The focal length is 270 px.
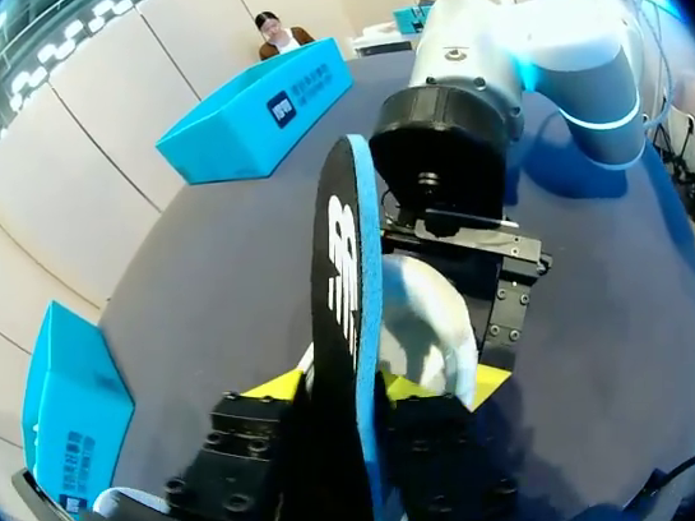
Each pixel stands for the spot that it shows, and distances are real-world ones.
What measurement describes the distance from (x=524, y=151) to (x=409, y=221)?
0.781 feet

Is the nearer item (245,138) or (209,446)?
(209,446)

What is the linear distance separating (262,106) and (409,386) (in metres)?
0.428

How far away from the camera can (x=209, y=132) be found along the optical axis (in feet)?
1.159

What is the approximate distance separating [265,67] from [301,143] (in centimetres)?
38.2

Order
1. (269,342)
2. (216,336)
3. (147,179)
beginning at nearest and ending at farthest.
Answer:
(269,342) → (216,336) → (147,179)

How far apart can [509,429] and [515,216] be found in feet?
0.621

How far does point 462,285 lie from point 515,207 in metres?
0.107

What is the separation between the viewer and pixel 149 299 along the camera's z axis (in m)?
0.357

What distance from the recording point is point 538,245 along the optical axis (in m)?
0.119

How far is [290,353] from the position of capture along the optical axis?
0.225 m

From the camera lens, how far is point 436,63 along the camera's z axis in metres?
0.148

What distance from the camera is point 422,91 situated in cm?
10.0

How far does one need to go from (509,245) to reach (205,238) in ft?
1.322

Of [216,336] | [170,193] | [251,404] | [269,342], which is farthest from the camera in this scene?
[170,193]

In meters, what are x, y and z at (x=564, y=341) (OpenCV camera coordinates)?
(0.165, 0.060, 0.149)

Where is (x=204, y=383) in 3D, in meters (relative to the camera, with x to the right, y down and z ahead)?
(-0.150, 0.129, 0.234)

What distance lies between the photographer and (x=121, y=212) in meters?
1.387

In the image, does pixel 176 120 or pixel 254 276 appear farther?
pixel 176 120

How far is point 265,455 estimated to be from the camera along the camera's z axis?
0.061m

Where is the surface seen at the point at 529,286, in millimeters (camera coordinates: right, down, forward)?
(102, 14, 125)

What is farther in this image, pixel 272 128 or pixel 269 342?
pixel 272 128

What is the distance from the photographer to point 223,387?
8.86 inches
